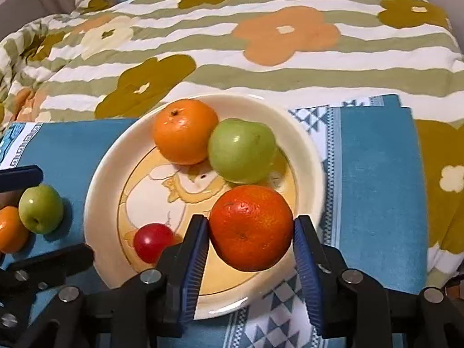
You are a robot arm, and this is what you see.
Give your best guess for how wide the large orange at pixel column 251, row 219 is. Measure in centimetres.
Something like 3.4cm.
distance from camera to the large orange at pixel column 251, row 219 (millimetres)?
Depth: 109mm.
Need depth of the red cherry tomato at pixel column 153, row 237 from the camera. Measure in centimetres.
Approximately 19.0cm.
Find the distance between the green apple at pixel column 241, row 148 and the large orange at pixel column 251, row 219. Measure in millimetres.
My estimate is 95mm.
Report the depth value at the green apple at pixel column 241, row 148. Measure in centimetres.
It's 19.9cm away.
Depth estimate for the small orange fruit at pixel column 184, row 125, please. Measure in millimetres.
Looks like 220mm.
